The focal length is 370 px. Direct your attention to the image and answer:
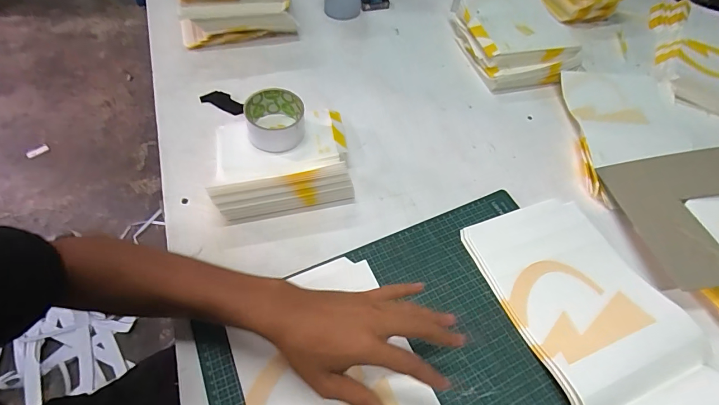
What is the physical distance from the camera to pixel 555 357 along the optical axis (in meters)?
0.387

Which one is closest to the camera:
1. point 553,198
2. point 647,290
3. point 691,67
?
point 647,290

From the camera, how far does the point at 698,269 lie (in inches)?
17.25

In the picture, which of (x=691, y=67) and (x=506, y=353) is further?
(x=691, y=67)

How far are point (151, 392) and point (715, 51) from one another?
1.173 m

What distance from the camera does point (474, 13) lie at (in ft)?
2.433

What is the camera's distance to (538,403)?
0.379m

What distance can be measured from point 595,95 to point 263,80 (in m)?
0.598

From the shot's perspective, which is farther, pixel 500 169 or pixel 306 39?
pixel 306 39

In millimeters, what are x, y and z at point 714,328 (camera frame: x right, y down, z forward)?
(429, 152, 442)

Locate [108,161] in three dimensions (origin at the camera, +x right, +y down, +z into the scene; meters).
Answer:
(-1.074, -0.173, 1.563)

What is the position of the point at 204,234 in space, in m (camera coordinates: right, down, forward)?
(-0.202, 0.041, 0.475)

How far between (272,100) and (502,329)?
1.438ft

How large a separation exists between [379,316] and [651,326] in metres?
0.323

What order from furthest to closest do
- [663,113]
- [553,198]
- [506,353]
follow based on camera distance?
[663,113]
[553,198]
[506,353]

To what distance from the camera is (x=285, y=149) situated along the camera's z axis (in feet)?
1.753

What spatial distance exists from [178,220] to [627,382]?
554 mm

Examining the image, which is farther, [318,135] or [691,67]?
[691,67]

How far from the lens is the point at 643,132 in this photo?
24.03 inches

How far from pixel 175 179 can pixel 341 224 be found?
25.7cm

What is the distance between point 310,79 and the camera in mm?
687

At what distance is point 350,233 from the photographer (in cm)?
48.6

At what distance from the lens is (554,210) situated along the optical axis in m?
0.519
